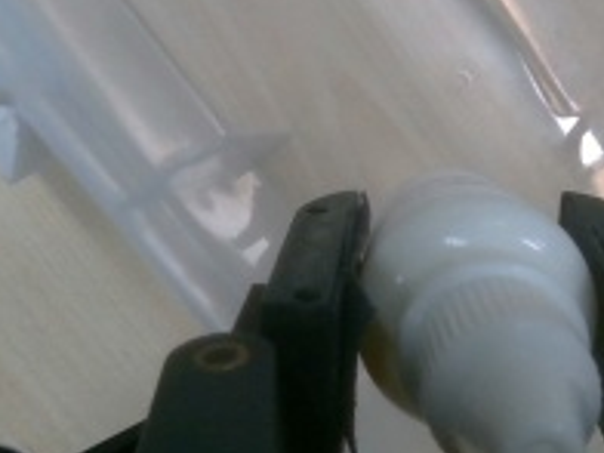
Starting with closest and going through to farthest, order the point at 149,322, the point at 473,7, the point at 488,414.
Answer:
the point at 488,414 → the point at 473,7 → the point at 149,322

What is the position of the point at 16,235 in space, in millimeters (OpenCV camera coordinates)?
(-93, 3, 237)

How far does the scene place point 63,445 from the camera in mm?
249

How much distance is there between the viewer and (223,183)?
226mm

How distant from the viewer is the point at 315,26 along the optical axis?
214mm

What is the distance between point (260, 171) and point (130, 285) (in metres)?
0.059

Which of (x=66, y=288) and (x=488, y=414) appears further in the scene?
(x=66, y=288)

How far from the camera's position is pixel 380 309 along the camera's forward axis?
8.5 centimetres

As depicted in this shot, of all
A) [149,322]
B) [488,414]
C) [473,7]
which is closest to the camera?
[488,414]

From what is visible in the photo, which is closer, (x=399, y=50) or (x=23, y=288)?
(x=399, y=50)

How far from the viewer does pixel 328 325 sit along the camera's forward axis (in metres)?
0.075

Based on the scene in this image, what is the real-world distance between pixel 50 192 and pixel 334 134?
95 millimetres

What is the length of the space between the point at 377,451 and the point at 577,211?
6.35 inches

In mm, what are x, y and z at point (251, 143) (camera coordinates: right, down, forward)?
(-16, -27, 223)

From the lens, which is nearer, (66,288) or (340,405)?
(340,405)

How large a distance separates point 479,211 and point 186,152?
15.5 centimetres

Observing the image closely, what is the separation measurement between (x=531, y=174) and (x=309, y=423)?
16.2 centimetres

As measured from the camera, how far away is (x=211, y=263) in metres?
0.231

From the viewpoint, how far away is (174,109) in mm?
224

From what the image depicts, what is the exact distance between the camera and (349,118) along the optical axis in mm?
218

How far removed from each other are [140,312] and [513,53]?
0.496ft

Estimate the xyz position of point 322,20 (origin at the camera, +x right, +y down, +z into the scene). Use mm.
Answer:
(7, -66, 214)

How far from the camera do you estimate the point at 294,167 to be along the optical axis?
0.223 meters
